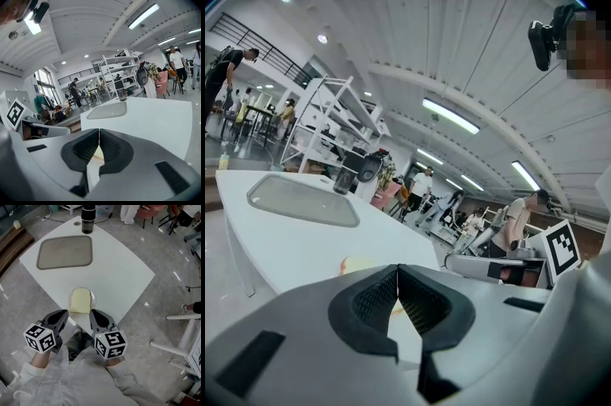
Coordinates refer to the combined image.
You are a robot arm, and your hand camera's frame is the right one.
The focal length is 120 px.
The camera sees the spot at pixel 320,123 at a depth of 4 feet.
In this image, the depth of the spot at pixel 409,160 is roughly 15 feet.
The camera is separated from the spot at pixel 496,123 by 5 feet.
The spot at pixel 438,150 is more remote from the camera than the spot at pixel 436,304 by 15 feet.
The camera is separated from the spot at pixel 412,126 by 12 feet.
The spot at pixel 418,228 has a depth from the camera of 12 feet.
